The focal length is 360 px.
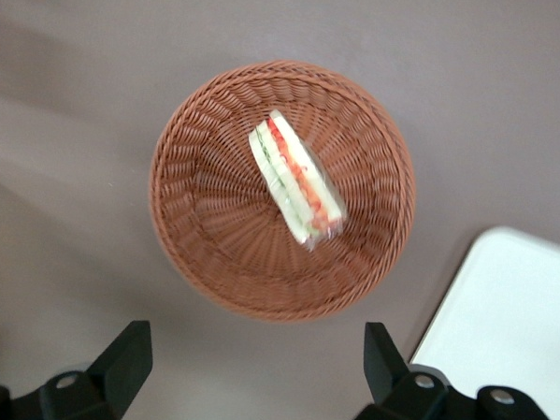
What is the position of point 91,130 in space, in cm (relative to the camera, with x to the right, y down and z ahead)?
(-23.5, -9.9, 45.4)

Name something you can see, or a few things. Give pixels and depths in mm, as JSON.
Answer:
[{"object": "round reddish-brown wicker basket", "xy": [210, 235], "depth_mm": 462}, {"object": "sandwich", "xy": [294, 179], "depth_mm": 346}, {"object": "cream rectangular tray", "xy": [519, 319], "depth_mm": 467}]

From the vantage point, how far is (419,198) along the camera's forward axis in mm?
441

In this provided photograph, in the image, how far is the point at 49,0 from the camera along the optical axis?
0.42m

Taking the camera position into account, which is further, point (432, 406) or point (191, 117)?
point (191, 117)

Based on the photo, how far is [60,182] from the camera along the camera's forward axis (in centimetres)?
47.5

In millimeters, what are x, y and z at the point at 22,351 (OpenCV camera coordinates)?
(-383, 210, 545)

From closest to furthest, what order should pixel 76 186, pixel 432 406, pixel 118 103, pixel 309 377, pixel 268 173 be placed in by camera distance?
pixel 432 406 → pixel 268 173 → pixel 118 103 → pixel 76 186 → pixel 309 377

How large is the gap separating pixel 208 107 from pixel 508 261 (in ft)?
1.34

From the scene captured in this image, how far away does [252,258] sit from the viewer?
46.8cm

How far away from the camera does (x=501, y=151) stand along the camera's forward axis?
41.9 cm

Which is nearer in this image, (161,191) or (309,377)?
(161,191)

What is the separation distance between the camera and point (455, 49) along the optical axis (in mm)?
397

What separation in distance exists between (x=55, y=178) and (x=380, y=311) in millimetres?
460

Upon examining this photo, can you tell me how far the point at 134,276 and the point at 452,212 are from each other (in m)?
0.43

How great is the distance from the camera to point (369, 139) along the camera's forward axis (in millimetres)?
397

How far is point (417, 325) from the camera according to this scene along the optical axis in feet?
1.59

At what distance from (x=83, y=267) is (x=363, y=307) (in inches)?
15.21
